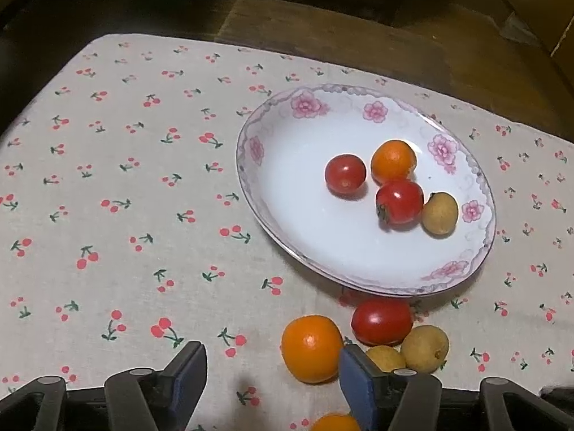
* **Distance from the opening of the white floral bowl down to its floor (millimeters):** 28
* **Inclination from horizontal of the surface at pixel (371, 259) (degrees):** 5
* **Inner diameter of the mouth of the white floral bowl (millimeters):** 177
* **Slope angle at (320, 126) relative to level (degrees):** 23
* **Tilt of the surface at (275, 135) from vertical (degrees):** 51
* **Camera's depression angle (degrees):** 52
